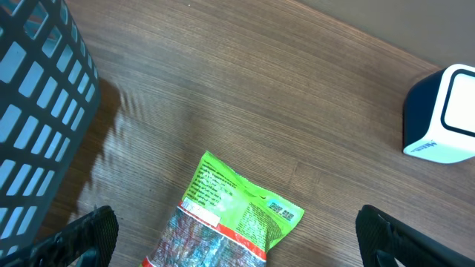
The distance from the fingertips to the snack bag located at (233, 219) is nineteen centimetres.
